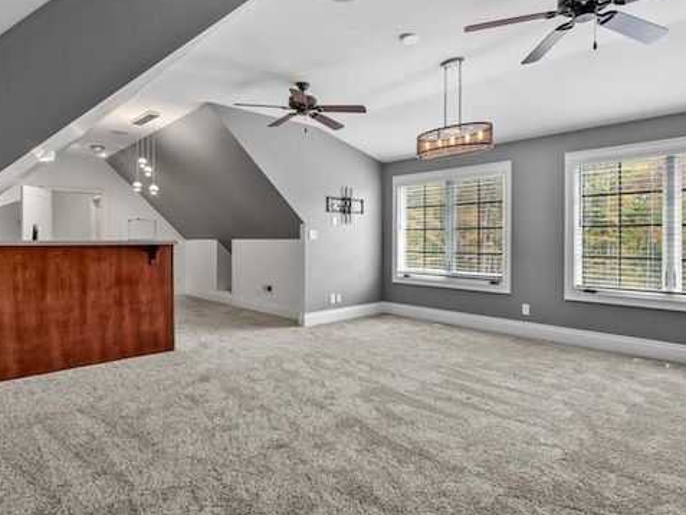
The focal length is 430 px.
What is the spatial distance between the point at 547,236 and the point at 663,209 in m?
1.18

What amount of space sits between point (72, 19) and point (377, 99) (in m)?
2.95

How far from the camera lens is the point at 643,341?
13.7 feet

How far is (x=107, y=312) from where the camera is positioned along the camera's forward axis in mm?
4262

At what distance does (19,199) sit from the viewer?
7.56m

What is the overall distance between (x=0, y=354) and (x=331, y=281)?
3.59m

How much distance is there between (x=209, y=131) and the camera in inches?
213

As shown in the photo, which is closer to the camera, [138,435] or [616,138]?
[138,435]

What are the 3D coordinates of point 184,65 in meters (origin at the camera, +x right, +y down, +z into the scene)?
(-1.40, -1.72, 3.85)

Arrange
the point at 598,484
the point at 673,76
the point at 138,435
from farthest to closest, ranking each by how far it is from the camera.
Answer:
the point at 673,76 → the point at 138,435 → the point at 598,484

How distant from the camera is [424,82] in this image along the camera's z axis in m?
4.15

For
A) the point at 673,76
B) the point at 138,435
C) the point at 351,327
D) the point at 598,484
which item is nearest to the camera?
the point at 598,484

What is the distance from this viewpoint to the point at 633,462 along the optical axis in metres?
2.23

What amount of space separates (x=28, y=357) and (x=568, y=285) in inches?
209

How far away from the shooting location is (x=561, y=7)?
2.24 metres

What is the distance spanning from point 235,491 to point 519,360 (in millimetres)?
3002

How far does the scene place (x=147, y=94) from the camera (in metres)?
4.67

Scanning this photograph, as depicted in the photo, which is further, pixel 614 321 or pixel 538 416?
pixel 614 321

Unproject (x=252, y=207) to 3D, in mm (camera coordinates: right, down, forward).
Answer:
(-1305, -739, 6336)

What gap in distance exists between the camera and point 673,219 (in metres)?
3.98

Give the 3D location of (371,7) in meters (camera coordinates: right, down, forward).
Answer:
(0.20, -1.69, 2.82)

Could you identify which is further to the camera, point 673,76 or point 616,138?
point 616,138

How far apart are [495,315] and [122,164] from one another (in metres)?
7.01
